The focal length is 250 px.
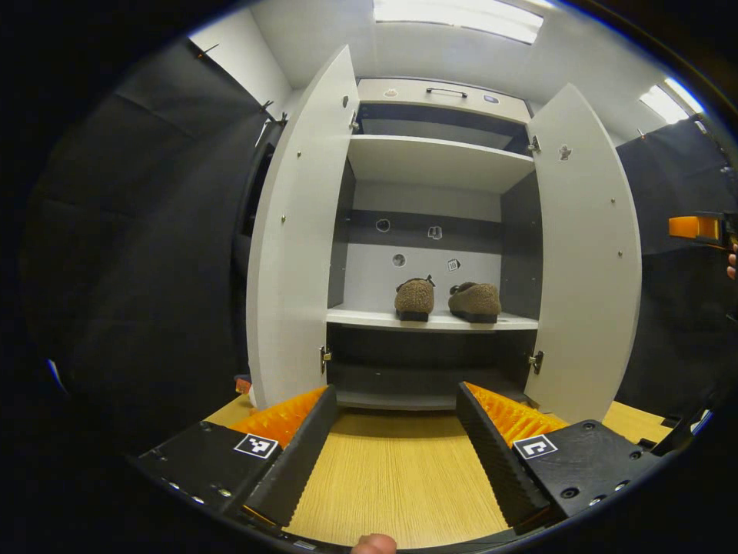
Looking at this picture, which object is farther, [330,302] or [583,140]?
[330,302]

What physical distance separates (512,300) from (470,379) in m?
0.266

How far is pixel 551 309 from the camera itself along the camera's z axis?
0.372 metres

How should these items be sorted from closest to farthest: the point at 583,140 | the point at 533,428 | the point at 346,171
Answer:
1. the point at 533,428
2. the point at 583,140
3. the point at 346,171

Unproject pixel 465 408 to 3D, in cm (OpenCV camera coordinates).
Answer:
(5.4, 8.9, 11.8)

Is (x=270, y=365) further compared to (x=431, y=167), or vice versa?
(x=431, y=167)

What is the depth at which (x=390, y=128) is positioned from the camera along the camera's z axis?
588 mm

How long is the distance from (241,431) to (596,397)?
1.405 ft

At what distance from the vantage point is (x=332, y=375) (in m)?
0.605

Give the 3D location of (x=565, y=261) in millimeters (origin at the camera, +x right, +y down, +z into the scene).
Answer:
(347, -33, 335)

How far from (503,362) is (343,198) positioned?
64.6 centimetres

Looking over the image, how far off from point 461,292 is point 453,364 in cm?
31.9

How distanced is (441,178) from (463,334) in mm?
514

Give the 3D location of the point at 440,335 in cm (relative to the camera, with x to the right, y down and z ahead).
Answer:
(20.4, 19.1, 66.7)

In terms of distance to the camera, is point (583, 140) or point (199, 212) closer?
point (583, 140)

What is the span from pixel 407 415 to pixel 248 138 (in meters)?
1.314

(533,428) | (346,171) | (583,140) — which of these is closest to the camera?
(533,428)

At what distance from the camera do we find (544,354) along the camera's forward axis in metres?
0.372

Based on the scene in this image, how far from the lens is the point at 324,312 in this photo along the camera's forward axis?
0.445m

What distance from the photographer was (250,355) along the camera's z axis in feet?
0.718

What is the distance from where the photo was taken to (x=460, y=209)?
0.680m

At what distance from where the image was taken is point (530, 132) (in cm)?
40.2

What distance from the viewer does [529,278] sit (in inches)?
18.88
